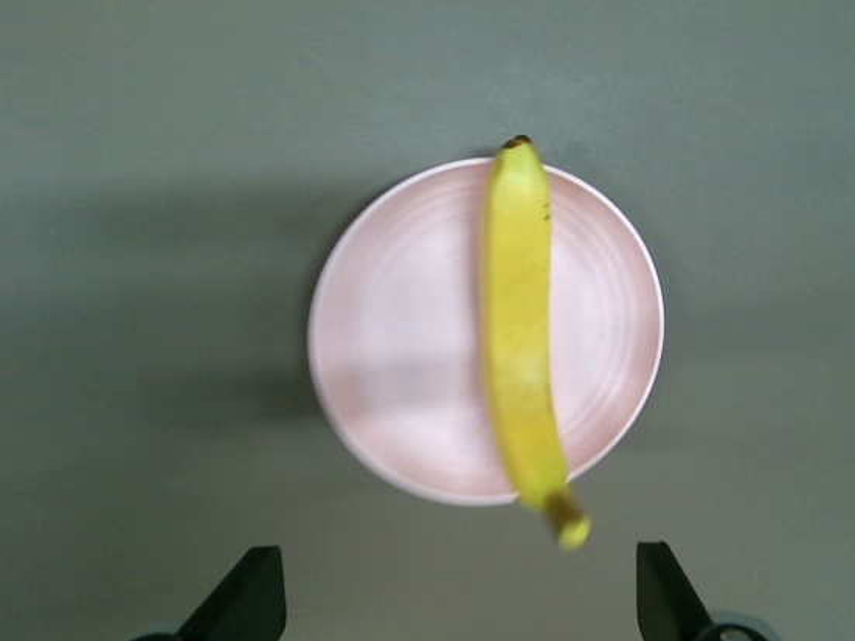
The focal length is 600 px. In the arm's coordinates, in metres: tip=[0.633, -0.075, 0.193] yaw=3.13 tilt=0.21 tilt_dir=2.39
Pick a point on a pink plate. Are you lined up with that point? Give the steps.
Pink plate: pixel (394, 329)
Going straight down, the gripper lands at: (427, 360)
Offset right in the picture: about -0.017 m
Offset up in the picture: about 0.019 m
Picture right, in the arm's axes = (cos(yaw), sin(yaw)) = (cos(3.13), sin(3.13)) = (-1.000, 0.012)
Picture up, in the arm's axes = (-sin(yaw), cos(yaw)) = (-0.012, -1.000)
Move = offset right * picture right + offset up * picture up = -0.017 * (-1.000, 0.012) + 0.019 * (-0.012, -1.000) = (0.017, -0.019) m
Goal = tip + move = (0.633, -0.075) + (0.017, -0.019) = (0.650, -0.094) m
Distance to move = sqrt(0.017^2 + (-0.019)^2) = 0.025 m
Lined up (within 0.02 m)? 0.025 >= 0.02, so no
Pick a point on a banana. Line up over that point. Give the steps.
Banana: pixel (515, 275)
Going straight down, the gripper lands at: (427, 360)
Offset right in the picture: about 0.049 m
Offset up in the picture: about 0.049 m
Picture right, in the arm's axes = (cos(yaw), sin(yaw)) = (cos(3.13), sin(3.13)) = (-1.000, 0.012)
Picture up, in the arm's axes = (-sin(yaw), cos(yaw)) = (-0.012, -1.000)
Move = offset right * picture right + offset up * picture up = 0.049 * (-1.000, 0.012) + 0.049 * (-0.012, -1.000) = (-0.050, -0.048) m
Goal = tip + move = (0.633, -0.075) + (-0.050, -0.048) = (0.583, -0.123) m
Distance to move = sqrt((-0.050)^2 + (-0.048)^2) = 0.069 m
Lined up before moving (within 0.02 m)? 0.069 >= 0.02, so no
